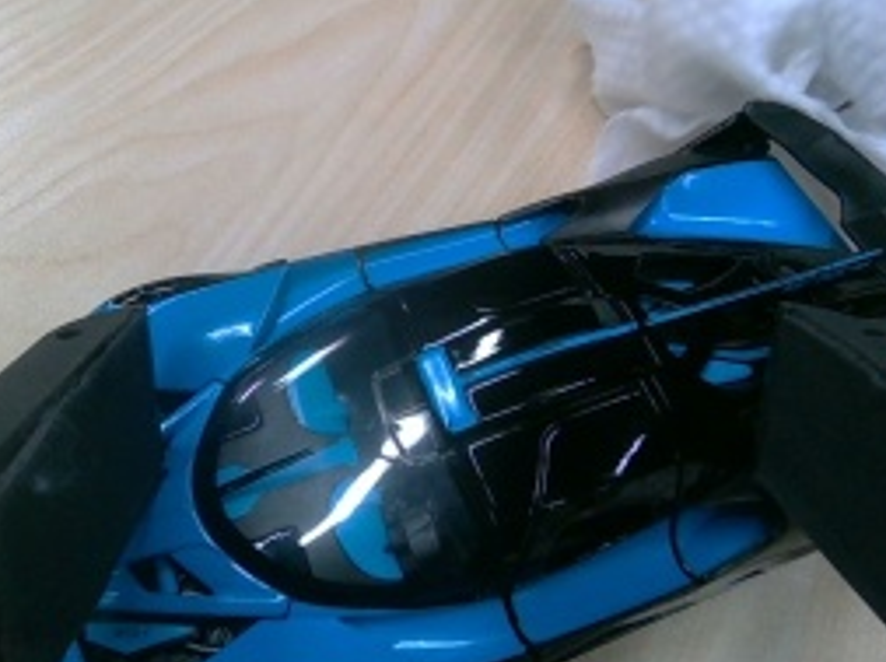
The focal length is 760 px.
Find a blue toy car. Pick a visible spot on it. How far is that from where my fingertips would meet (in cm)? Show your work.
Where the fingertips would meet: at (450, 351), depth ≈ 11.4 cm
Blue toy car: at (460, 401), depth ≈ 9.3 cm
Ahead = object depth - fingertip depth = 9.3 - 11.4 = -2.1 cm
Right of the fingertips ≈ 0.0 cm
Down from the fingertips ≈ 0.5 cm
Total distance = sqrt(ahead^2 + right^2 + down^2) = sqrt((-2.1)^2 + 0.0^2 + 0.5^2) = 2.2 cm
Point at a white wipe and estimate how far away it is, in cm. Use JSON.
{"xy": [768, 19], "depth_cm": 13.4}
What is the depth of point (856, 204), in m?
0.124
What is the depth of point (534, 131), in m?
0.172
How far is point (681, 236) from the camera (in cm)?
12.1
